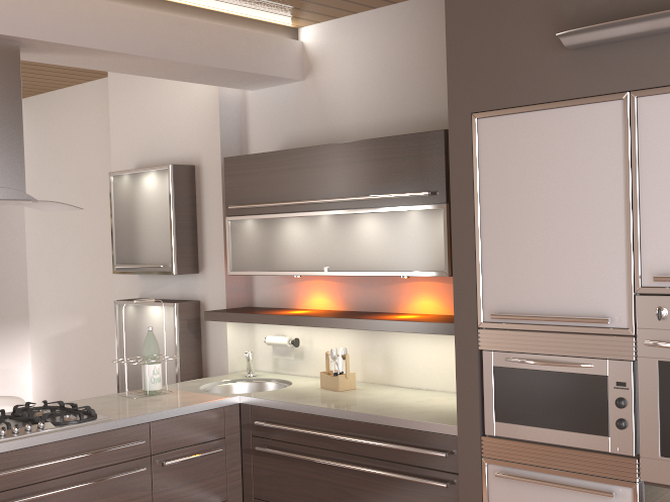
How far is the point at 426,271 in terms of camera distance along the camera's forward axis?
12.1 feet

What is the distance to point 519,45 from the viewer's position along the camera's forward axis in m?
3.02

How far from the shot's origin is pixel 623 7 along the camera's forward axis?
109 inches

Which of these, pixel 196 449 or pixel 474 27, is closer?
pixel 474 27

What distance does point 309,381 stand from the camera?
14.8 feet

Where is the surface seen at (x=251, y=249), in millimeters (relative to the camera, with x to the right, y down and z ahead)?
(-413, -5, 4461)

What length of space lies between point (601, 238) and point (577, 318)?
0.89 ft

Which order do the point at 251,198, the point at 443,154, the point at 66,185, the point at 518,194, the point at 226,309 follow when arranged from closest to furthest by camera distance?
the point at 518,194, the point at 443,154, the point at 251,198, the point at 226,309, the point at 66,185

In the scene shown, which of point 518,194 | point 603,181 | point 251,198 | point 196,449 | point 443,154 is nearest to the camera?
point 603,181

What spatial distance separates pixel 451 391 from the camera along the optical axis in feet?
13.2

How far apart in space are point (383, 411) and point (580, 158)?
1.37 meters

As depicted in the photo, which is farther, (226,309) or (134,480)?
(226,309)

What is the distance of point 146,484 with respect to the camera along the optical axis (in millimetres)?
3796

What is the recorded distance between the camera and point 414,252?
147 inches

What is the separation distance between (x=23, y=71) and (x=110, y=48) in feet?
6.72

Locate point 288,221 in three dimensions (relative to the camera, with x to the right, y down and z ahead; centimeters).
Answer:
(-22, -14, 427)

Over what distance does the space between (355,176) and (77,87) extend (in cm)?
291

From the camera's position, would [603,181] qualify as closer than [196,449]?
Yes

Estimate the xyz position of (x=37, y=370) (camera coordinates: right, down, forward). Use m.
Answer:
(-2.15, 0.87, 6.60)

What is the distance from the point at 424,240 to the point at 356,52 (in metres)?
1.15

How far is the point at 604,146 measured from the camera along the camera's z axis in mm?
2826

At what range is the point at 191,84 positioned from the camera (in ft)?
16.4

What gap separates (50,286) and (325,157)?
3.15 metres
